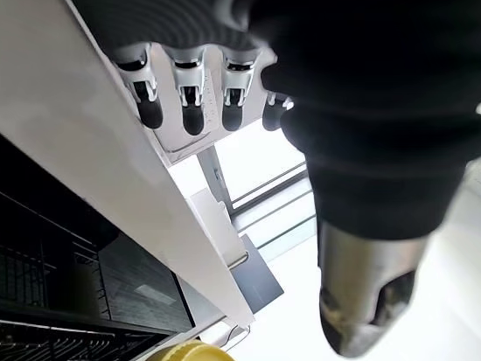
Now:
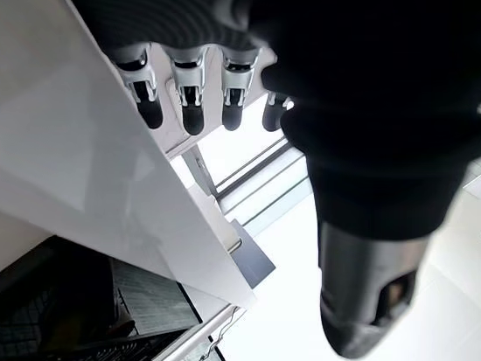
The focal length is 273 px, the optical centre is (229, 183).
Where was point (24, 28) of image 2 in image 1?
out of view
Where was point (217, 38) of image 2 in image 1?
on the gripper
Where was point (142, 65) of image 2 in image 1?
on the gripper
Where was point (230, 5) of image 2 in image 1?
on the gripper
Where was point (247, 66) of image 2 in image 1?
on the gripper
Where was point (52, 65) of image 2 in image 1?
out of view
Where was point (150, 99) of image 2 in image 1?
on the gripper
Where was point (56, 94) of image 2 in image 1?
out of view
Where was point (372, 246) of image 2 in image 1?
on the gripper
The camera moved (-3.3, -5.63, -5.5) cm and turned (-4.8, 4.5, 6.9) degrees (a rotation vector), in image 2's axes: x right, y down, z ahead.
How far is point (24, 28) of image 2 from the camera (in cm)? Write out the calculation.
In image 1: out of view, so can't triangulate
Estimated depth ~ 6.6 cm
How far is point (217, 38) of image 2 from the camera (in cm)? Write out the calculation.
In image 1: it moves with the camera, so can't triangulate
Estimated depth ~ 7.4 cm
